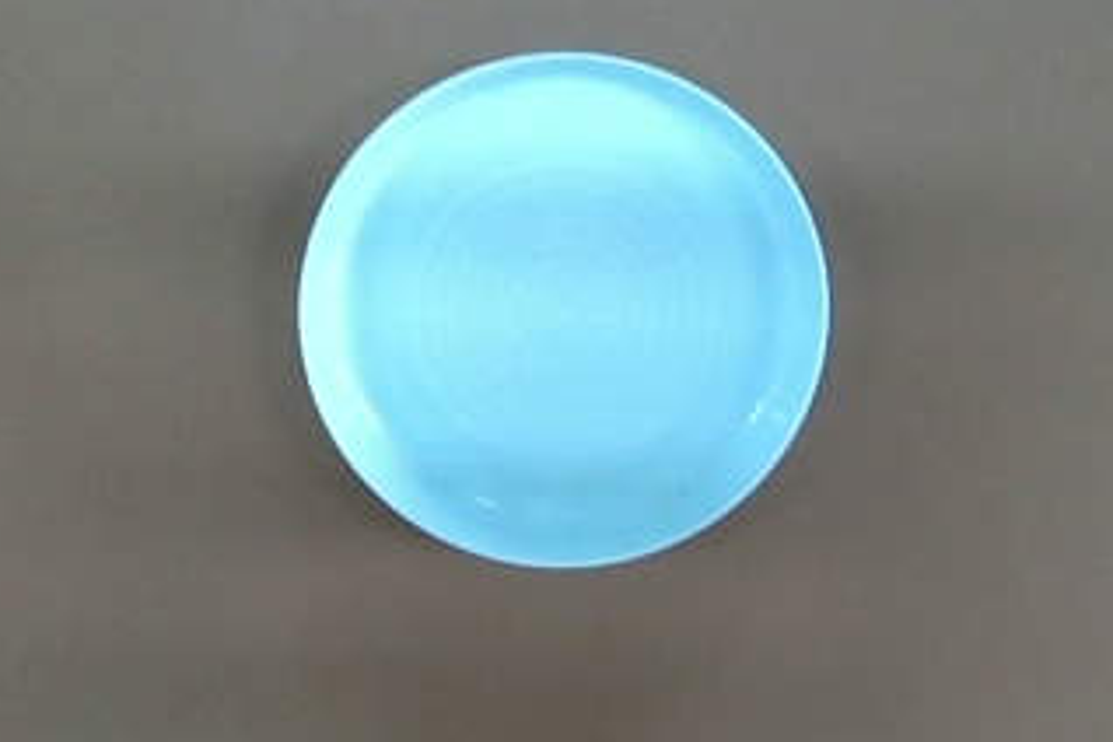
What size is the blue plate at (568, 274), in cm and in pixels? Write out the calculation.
Physical span ≈ 18.5 cm
Edges: (299, 309), (827, 309)
Span in pixels = 827 - 299 = 528 px
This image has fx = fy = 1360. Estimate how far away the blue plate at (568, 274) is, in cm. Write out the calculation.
Depth = focal length · physical span / span in pixels = 1360 · 18.5 / 528 = 47.7 cm
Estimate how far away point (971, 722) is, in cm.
55.2
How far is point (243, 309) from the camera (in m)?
0.488
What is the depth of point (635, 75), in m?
0.449
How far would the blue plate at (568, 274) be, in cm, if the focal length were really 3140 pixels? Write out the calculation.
Depth = focal length · physical span / span in pixels = 3140 · 18.5 / 528 = 110.0 cm
